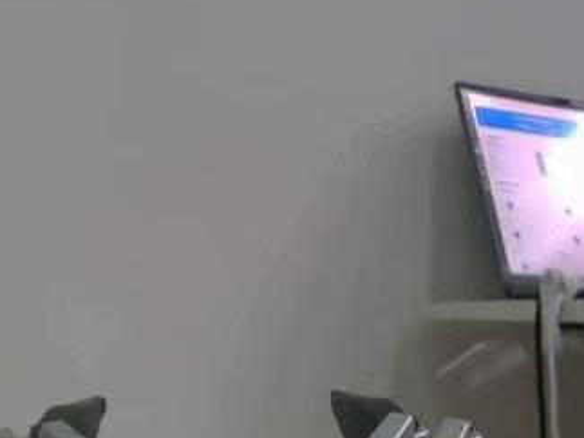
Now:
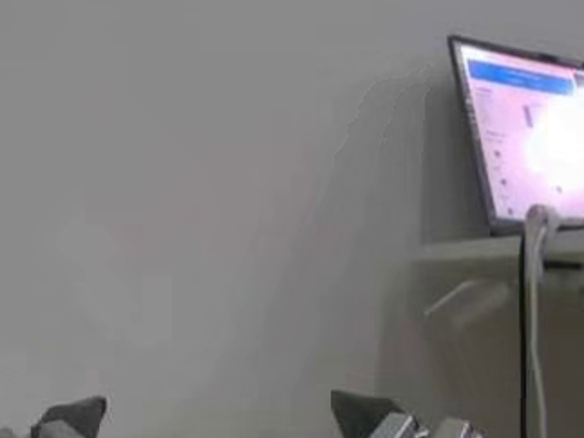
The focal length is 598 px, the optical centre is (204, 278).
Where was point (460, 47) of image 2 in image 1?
[467, 94]
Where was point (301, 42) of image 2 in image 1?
[302, 95]
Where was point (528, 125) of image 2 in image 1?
[542, 173]
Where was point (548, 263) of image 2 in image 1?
[567, 325]
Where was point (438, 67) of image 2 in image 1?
[445, 115]
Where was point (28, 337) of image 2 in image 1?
[21, 407]
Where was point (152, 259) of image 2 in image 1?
[151, 323]
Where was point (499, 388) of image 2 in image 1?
out of view
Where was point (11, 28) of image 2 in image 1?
[5, 91]
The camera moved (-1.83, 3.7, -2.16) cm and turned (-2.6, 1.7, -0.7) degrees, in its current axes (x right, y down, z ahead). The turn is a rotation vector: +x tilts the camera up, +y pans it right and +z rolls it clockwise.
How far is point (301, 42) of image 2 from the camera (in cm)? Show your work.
Same point in image 1: (302, 95)
Lens distortion: small
Without the rotation = (302, 95) rotated by (2.6, -1.7, 0.7) degrees = (288, 67)
Shift in y = 67 − 42 = 25 px
Pixels from centre = 67 − 278 = -211 px
Depth = (focal length × move down − pixels from centre × move ahead) ÷ shift = (598 × 3.7 − (-211) × (-2.16)) ÷ 25 = (2212.6 − 455.76) ÷ 25 = 1756.84 ÷ 25 = 70.3 cm
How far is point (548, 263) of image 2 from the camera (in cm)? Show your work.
Same point in image 1: (567, 325)
Lens distortion: small
Without the rotation = (567, 325) rotated by (2.6, -1.7, 0.7) degrees = (542, 301)
Shift in y = 301 − 263 = 38 px
Pixels from centre = 301 − 278 = 23 px
Depth = (focal length × move down − pixels from centre × move ahead) ÷ shift = (598 × 3.7 − 23 × (-2.16)) ÷ 38 = (2212.6 − (-49.68)) ÷ 38 = 2262.28 ÷ 38 = 59.5 cm
